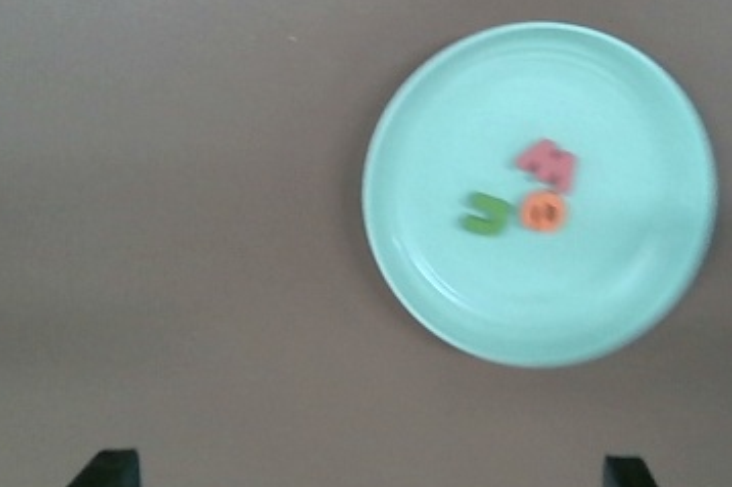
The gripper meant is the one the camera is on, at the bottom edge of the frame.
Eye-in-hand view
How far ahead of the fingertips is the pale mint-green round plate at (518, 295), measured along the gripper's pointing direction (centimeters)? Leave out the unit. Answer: 31.3
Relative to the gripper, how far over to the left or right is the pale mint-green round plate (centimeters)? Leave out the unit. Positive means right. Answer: 6.7
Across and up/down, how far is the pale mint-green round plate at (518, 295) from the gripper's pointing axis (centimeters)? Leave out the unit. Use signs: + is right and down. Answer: 6.7, 4.4
